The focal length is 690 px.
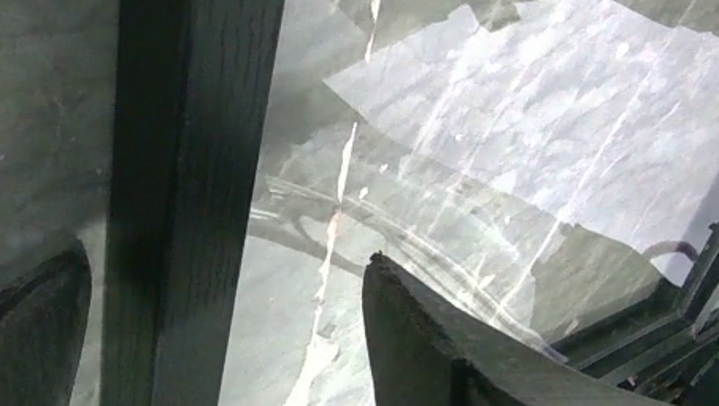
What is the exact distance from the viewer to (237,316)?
0.19m

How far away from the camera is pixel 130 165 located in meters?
0.13

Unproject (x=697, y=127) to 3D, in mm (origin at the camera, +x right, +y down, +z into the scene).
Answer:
(146, -33, 326)

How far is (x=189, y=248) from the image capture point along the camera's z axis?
0.452 ft

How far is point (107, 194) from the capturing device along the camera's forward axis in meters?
0.14

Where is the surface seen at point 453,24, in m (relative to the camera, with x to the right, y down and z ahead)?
(0.024, -0.047, 0.184)

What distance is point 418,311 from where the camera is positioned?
11.0 cm

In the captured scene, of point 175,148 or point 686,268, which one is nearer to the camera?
point 175,148

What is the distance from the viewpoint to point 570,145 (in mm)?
260

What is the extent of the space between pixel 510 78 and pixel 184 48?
124mm

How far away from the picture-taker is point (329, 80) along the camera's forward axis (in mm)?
165

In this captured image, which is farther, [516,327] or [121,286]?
[516,327]

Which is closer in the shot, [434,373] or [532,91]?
[434,373]

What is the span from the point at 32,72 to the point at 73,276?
4.1cm

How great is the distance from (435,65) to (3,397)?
0.14 metres

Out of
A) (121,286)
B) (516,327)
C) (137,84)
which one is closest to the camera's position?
(137,84)

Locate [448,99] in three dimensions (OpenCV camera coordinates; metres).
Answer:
(0.024, -0.030, 0.199)

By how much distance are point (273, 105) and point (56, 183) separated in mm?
53

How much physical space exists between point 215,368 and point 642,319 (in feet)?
1.00

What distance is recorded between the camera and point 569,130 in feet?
0.83

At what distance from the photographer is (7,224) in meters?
0.13

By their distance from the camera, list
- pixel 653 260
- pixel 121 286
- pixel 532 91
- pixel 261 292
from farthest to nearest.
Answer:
pixel 653 260, pixel 532 91, pixel 261 292, pixel 121 286
